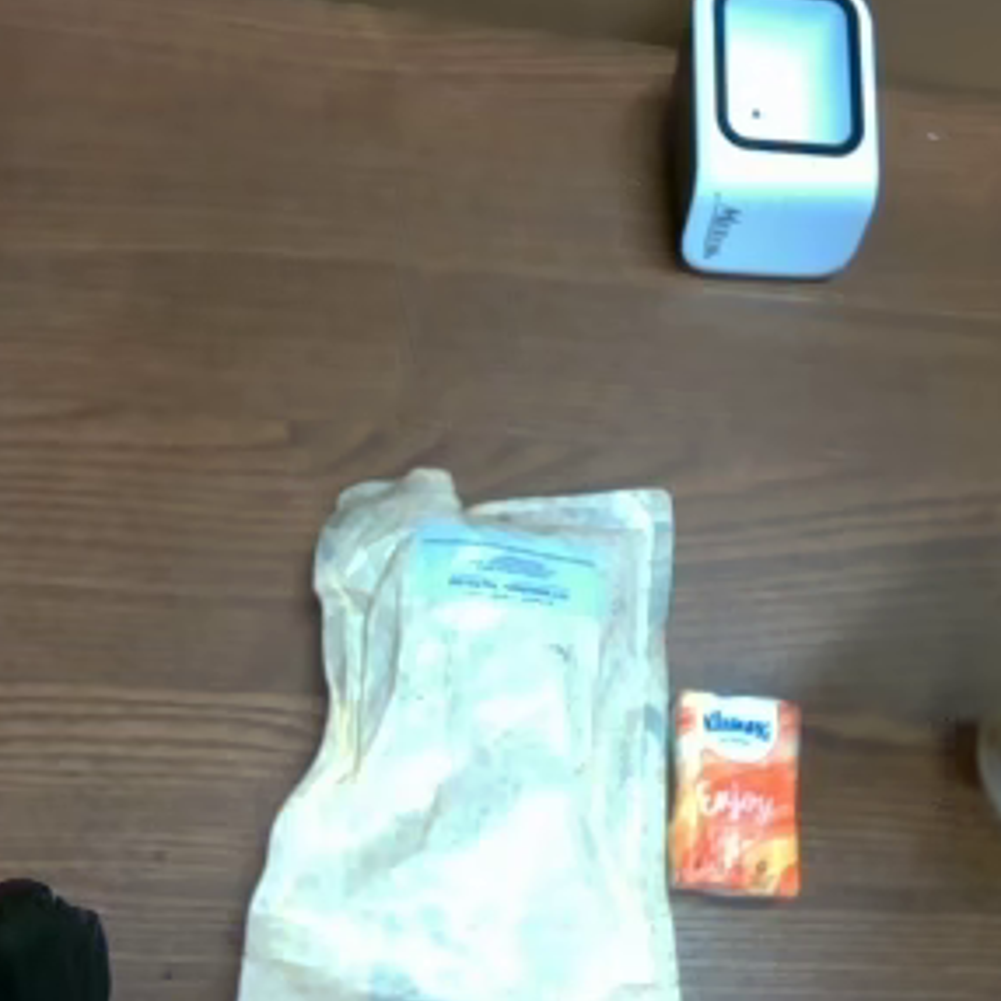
From the camera's view, would pushing the pale pouch at x=460, y=925 on its right side make it slide toward the white barcode scanner at x=778, y=54?
no
If something is placed just left of the packet at x=733, y=838 in the picture, is it on the side of the packet at x=733, y=838 that faces the pale pouch at x=460, y=925?
yes
